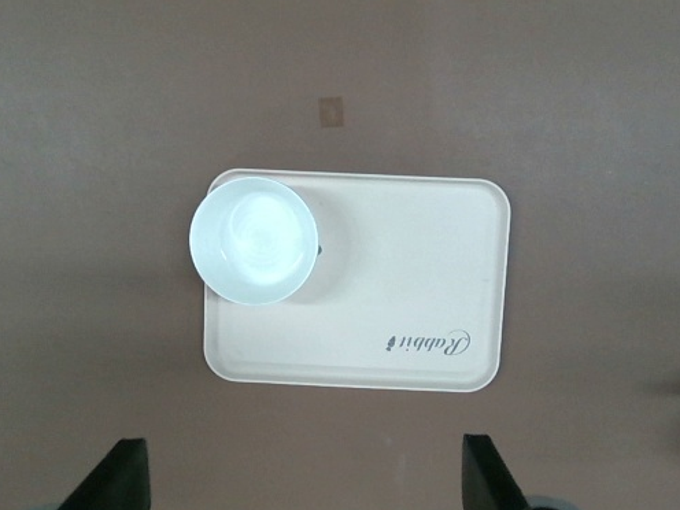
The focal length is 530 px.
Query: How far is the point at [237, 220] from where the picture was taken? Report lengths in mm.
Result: The point at [237, 220] sits about 528 millimeters away.
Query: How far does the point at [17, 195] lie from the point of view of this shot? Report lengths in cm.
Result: Its depth is about 54.5 centimeters.
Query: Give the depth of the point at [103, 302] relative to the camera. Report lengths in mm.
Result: I'd estimate 556 millimeters.
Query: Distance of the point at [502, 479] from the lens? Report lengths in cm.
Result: 12.3 centimeters.
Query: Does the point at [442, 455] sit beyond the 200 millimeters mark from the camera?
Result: yes
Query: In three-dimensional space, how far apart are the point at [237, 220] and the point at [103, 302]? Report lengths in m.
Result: My estimate is 0.171 meters.
